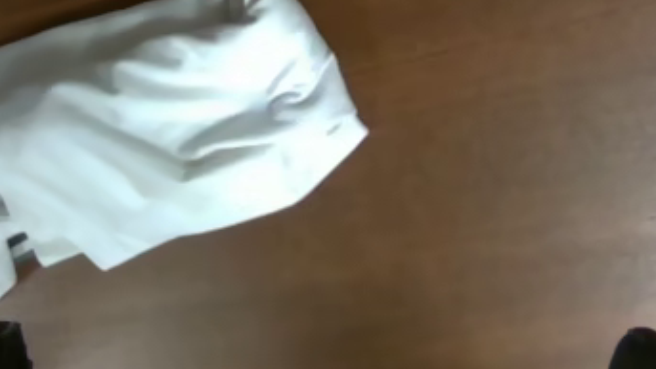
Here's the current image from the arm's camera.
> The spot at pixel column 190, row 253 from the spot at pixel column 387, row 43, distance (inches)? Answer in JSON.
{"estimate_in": 7}
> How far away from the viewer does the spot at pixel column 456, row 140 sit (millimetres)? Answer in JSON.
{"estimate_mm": 313}
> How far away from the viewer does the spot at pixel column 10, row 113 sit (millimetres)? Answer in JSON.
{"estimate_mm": 321}
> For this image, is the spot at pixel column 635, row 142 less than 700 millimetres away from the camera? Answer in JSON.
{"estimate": true}
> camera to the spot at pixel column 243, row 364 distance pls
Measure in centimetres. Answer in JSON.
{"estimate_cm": 38}
